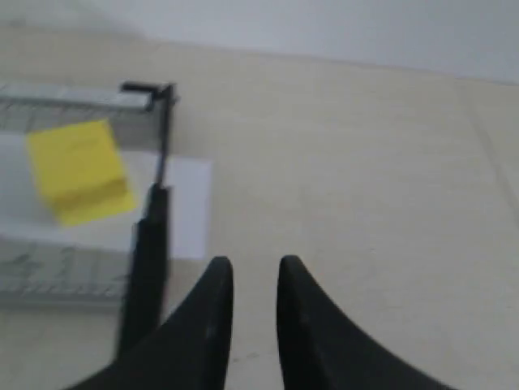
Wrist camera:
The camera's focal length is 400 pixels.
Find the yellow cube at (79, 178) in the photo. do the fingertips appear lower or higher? lower
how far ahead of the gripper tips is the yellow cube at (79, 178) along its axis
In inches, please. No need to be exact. about 7 in
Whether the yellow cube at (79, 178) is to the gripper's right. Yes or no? no
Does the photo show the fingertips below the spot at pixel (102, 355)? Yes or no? no
